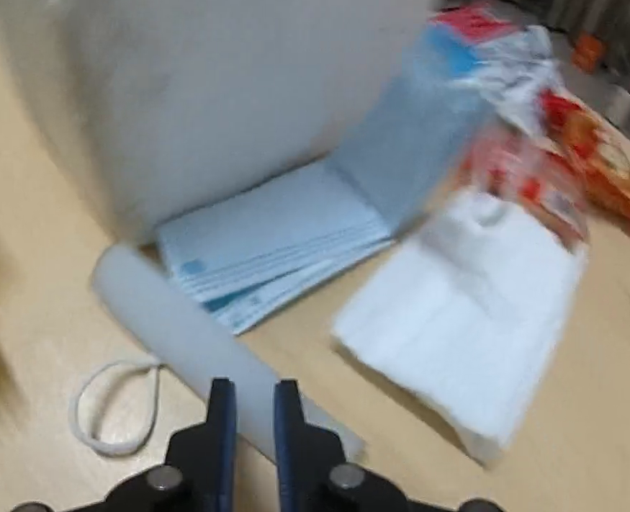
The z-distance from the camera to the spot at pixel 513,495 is 0.148 m.
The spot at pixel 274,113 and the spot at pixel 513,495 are 0.177 m apart.
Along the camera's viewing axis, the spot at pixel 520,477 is 0.153 m out.
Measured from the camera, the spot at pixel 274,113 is 0.155 m away.
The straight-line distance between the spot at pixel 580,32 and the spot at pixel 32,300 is 3.556 m.
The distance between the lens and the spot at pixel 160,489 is 0.067 m.
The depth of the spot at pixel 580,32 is 2.492 m.
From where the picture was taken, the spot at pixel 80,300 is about 0.163 m away.
